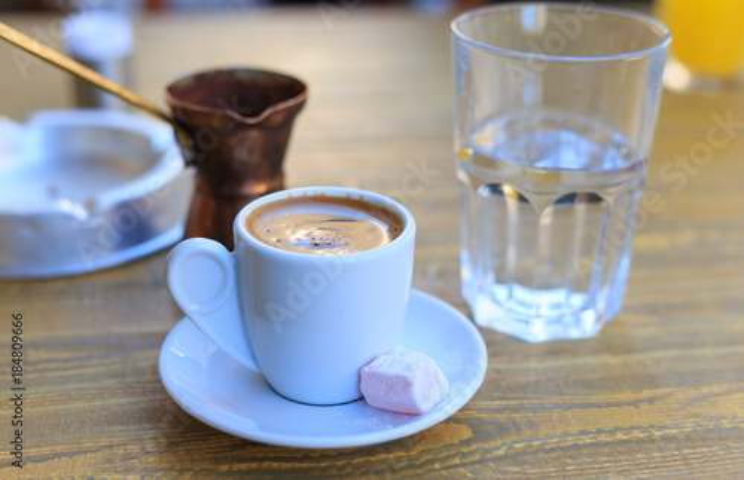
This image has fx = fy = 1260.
how long is the white saucer at pixel (314, 424) actually, not in the image
=> about 4.4 in
how long is the pink and white turkish delight at pixel (403, 382) actually, not in the image
=> about 1.2 in
how long is the coffee crema foam at pixel (323, 225) actually, not in the image
=> about 2.3 in
how long is the cup handle at pixel (209, 294) actually, not in the image
=> about 2.1 in
I'd like to know the width of the cup handle at pixel (209, 294).
=> about 0.9 in
